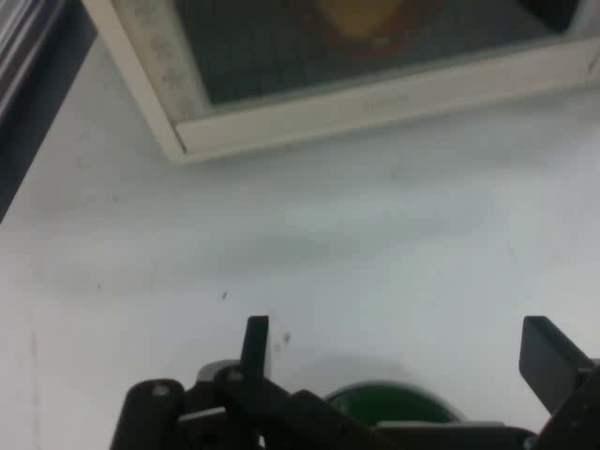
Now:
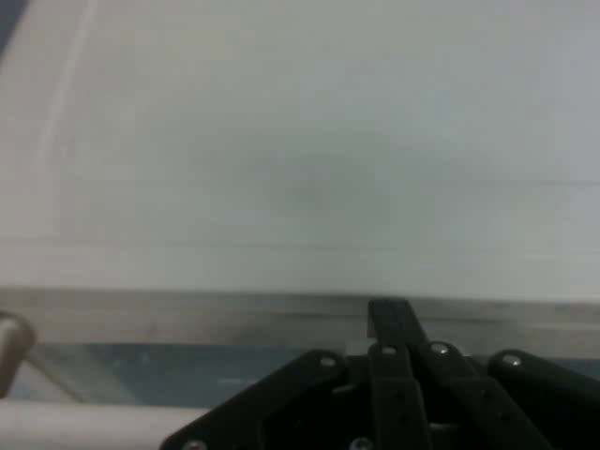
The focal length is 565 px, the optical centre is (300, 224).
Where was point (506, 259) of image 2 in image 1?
out of view
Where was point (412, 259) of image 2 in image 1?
out of view
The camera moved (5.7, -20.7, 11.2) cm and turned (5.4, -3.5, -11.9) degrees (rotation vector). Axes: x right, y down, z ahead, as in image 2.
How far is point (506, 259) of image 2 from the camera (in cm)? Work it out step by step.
In image 1: out of view, so can't triangulate
Depth ≈ 19.9 cm
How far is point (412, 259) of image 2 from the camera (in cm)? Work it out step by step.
In image 1: out of view, so can't triangulate
Depth ≈ 20.2 cm
